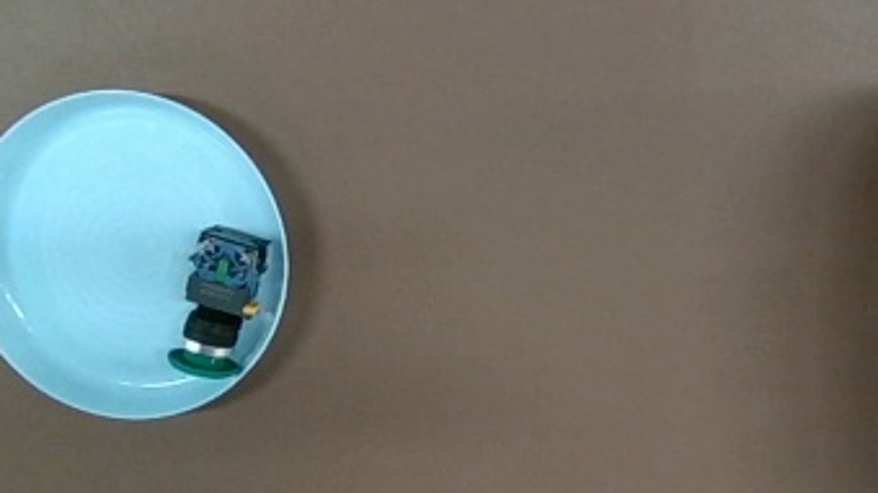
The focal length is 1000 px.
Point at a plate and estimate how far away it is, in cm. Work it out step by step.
Pixel: (65, 267)
Edge pixels: (123, 91), (123, 419)
Apparent size = 419 − 91 = 328 px
Actual size ≈ 18.5 cm
Depth = focal length × actual size / apparent size = 1000 × 18.5 / 328 = 56.4 cm
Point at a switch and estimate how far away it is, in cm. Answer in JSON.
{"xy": [225, 298], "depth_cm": 53.7}
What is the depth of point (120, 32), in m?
0.551
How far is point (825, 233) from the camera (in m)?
0.547
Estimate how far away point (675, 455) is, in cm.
57.1
